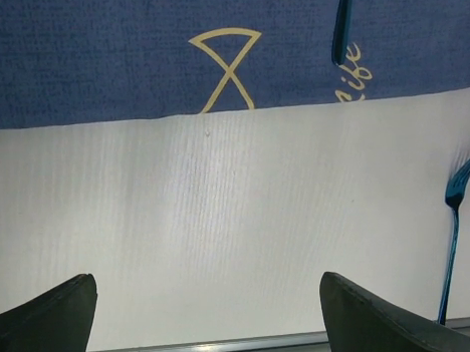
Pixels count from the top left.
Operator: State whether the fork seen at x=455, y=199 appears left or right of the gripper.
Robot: right
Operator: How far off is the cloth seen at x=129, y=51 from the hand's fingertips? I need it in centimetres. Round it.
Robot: 15 cm
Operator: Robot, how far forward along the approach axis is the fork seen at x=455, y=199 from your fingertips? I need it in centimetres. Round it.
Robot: 18 cm
